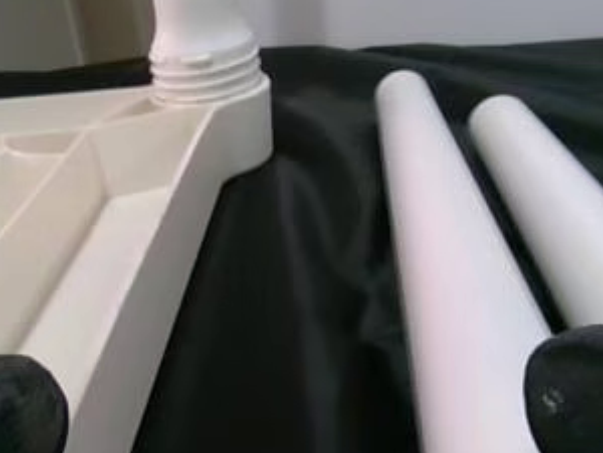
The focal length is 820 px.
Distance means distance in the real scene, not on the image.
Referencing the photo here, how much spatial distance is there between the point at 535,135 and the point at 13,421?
0.908ft

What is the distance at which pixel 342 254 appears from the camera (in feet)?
0.988

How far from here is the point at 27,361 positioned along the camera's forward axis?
3.94 inches

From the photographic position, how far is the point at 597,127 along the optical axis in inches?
16.29

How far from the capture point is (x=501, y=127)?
34.9 centimetres

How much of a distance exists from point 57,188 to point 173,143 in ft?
0.234

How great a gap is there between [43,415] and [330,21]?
1.924 ft

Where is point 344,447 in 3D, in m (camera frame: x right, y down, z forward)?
(0.011, 0.055, 0.200)

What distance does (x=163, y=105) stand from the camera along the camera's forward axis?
0.360 metres

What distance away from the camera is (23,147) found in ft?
1.094

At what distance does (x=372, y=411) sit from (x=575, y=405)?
12.5 cm

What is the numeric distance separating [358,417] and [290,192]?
0.171m

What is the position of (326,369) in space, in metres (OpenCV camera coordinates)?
(0.007, 0.042, 0.237)

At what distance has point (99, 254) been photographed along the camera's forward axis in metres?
0.298

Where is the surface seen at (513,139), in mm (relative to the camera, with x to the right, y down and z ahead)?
(81, -32, 328)

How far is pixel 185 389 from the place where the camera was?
0.228 metres

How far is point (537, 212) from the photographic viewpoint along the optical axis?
0.267 m
